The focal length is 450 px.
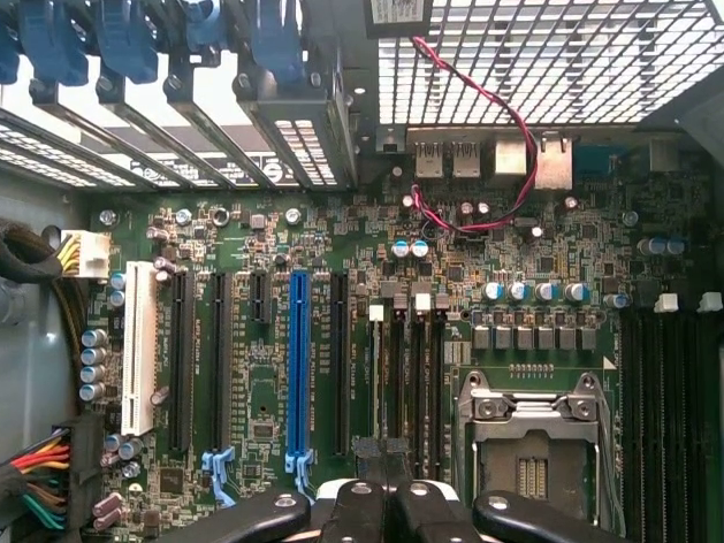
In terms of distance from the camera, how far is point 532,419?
21.8 centimetres

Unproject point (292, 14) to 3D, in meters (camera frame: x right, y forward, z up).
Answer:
(-0.018, 0.115, 0.065)

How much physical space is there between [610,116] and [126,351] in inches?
9.70

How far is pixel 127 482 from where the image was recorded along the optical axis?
23.3 cm

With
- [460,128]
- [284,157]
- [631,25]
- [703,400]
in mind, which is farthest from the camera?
[703,400]

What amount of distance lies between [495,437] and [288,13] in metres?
0.20

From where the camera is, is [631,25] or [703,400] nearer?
[631,25]

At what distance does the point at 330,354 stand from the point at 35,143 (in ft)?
0.50

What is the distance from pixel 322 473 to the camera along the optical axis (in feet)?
0.75

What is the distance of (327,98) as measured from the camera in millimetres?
128

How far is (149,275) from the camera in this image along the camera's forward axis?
22.9cm

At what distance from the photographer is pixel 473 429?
0.736ft

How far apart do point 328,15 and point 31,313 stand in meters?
0.20

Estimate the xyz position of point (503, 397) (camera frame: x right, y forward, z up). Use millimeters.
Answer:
(70, 222, -62)

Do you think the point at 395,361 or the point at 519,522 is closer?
the point at 519,522

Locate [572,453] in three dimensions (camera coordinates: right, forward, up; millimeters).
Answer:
(104, 221, -90)

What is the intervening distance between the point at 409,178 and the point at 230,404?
14.9 centimetres

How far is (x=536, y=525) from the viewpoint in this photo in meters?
0.08

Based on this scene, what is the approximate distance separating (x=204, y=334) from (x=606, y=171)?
223 mm

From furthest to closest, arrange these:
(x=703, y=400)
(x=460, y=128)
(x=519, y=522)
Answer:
(x=703, y=400) → (x=460, y=128) → (x=519, y=522)

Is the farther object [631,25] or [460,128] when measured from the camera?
[460,128]

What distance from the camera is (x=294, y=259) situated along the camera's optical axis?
0.24 m

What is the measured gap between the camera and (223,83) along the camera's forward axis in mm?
131
